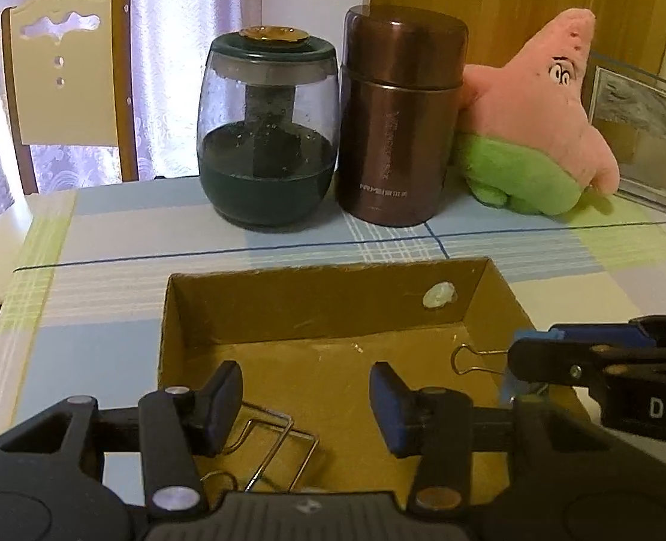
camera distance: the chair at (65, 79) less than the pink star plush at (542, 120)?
No
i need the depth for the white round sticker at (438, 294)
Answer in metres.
0.307
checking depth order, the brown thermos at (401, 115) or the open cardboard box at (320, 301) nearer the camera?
open cardboard box
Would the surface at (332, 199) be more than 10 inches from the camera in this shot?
Yes
